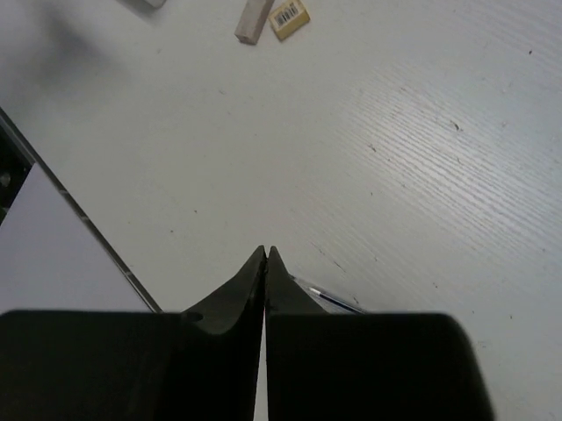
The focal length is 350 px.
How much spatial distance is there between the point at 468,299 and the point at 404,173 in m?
0.10

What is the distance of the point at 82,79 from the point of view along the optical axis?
0.43 m

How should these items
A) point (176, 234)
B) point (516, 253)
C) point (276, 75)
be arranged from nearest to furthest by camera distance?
1. point (516, 253)
2. point (276, 75)
3. point (176, 234)

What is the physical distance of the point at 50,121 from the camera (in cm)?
44.5

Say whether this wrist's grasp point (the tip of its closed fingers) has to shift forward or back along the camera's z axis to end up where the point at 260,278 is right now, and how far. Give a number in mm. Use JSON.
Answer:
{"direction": "back", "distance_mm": 42}

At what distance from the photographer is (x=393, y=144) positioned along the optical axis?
10.67 inches

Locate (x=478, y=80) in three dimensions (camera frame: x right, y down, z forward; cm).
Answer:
(14.5, -10.0, 25.1)

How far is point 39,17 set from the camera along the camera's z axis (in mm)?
473

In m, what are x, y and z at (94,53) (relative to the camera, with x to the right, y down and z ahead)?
(-0.232, -0.201, 0.422)

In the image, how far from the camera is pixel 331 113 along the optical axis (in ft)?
0.96

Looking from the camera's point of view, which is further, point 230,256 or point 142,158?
point 142,158

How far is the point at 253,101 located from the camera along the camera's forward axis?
325mm

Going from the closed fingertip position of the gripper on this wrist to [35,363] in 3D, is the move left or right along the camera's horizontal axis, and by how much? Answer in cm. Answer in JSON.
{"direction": "left", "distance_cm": 1.6}

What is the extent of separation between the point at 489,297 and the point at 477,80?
0.16 metres

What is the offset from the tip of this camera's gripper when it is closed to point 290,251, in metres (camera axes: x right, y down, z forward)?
(0.014, 0.014, 0.148)

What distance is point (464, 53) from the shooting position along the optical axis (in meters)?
0.26

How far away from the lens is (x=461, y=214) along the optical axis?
0.25m

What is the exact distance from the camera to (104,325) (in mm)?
33

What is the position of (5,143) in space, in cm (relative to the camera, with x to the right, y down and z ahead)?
(-38.0, -10.0, 46.8)

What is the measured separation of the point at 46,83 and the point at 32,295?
0.913 ft

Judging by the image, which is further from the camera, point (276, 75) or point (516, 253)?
point (276, 75)

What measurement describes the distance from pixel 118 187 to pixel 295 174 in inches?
8.37

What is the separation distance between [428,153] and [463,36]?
0.09 m

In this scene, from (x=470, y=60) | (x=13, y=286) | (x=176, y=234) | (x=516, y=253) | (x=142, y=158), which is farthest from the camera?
(x=13, y=286)

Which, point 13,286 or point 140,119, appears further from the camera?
point 13,286

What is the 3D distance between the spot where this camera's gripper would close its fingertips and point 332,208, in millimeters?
147

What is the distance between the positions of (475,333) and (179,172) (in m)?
0.29
